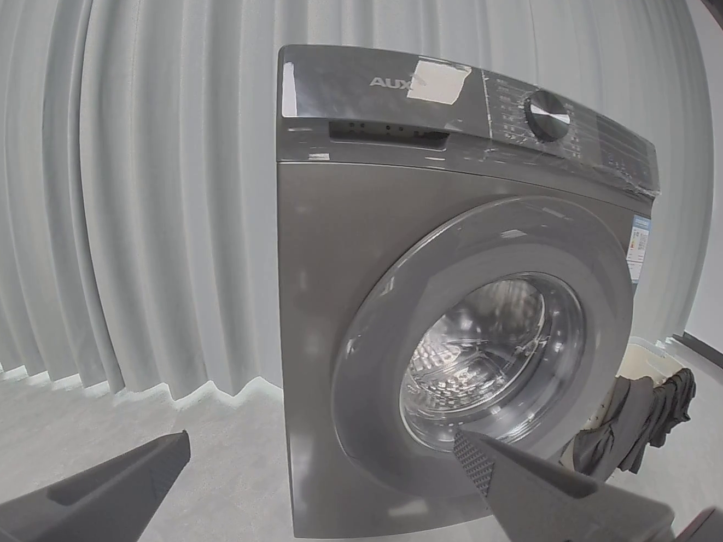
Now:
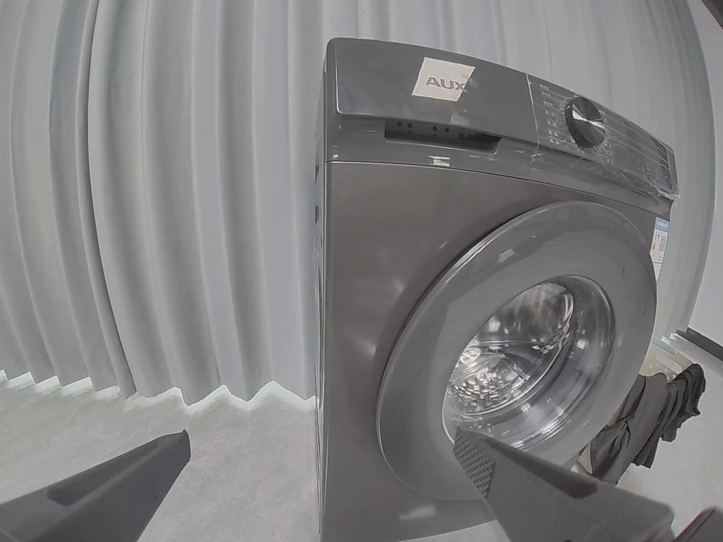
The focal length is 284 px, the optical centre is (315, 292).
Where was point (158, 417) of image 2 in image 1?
[146, 410]
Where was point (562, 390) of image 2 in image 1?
[534, 392]
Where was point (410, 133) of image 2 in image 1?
[363, 133]
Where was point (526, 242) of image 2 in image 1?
[478, 238]
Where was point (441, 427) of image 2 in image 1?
[402, 424]
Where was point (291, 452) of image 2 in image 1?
[272, 446]
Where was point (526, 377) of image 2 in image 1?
[500, 378]
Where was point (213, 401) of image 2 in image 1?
[200, 396]
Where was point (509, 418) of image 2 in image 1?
[477, 419]
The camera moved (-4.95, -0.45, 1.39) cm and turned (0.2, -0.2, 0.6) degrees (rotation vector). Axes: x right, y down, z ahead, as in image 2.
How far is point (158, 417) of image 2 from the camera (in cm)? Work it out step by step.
Match in image 1: (146, 410)
Lens distortion: too large to triangulate
Depth by eye ≈ 85.1 cm
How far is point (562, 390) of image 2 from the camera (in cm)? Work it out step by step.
Match in image 1: (534, 392)
Lens distortion: too large to triangulate
Depth by eye ≈ 38.8 cm
